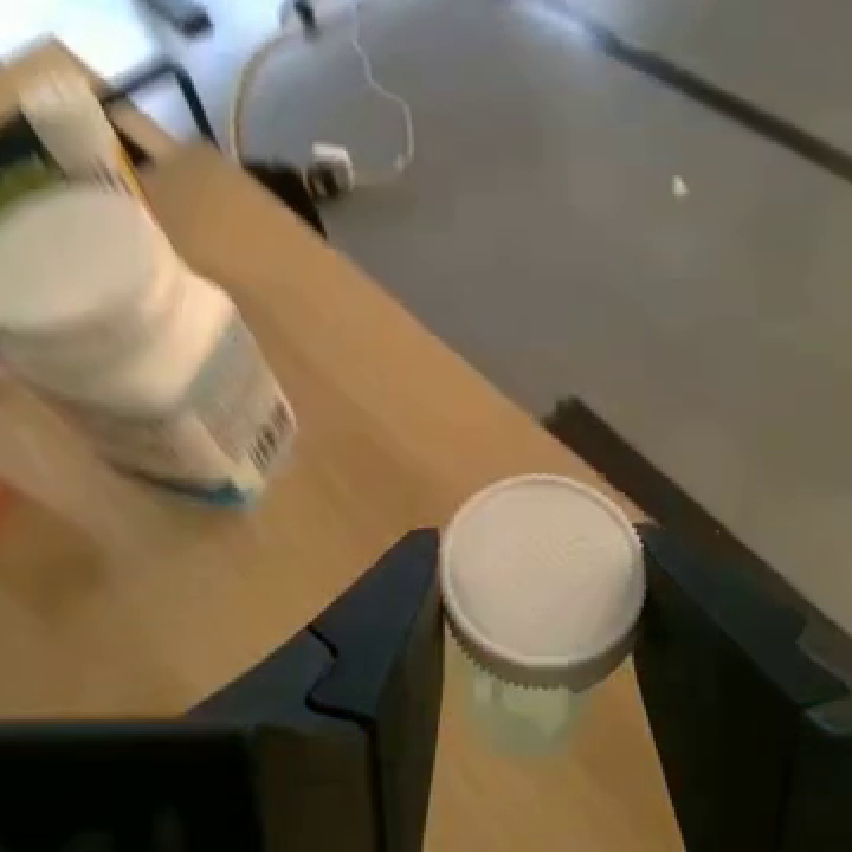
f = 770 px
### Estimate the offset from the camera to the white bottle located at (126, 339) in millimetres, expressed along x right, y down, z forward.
(-71, -18, 157)

